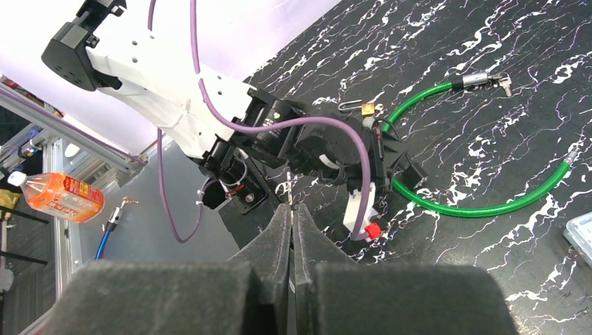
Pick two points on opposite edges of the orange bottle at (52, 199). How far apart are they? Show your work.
True size: about 10.4 cm
Edge pixels: (48, 214), (62, 174)
Size in pixels = sqrt((62 - 48)^2 + (214 - 174)^2) = 42 px
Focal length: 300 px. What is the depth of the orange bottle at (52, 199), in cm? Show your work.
Distance = focal length * true size / size in pixels = 300 * 10.4 / 42 = 74.3 cm
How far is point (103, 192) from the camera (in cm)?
85.9
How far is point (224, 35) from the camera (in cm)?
79.1
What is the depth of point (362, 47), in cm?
73.0
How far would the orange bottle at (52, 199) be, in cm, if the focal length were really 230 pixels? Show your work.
Distance = focal length * true size / size in pixels = 230 * 10.4 / 42 = 57.0 cm
